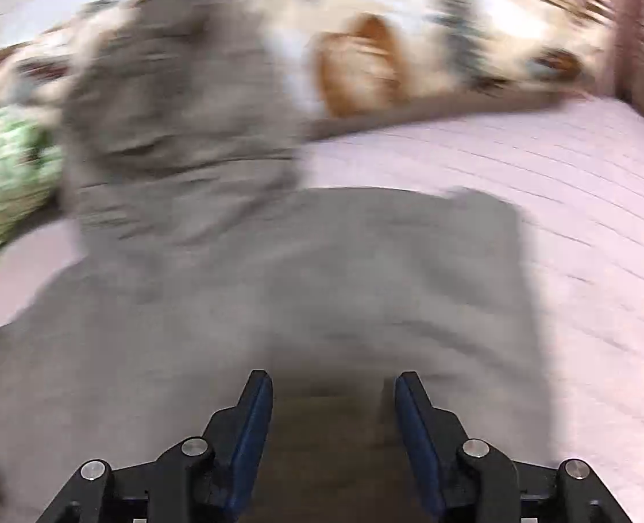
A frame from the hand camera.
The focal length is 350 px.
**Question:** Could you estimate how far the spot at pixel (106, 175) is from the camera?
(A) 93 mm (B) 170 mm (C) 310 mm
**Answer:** (C)

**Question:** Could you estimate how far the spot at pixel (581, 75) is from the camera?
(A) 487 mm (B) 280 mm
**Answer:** (B)

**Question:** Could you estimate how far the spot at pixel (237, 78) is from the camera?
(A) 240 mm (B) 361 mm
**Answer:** (A)

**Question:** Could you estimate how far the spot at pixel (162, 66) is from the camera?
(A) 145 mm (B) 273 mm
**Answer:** (B)

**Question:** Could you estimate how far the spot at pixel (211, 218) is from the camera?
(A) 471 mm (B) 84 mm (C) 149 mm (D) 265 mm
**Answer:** (D)

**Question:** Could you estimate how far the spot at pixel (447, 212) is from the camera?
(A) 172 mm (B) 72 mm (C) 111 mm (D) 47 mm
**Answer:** (A)

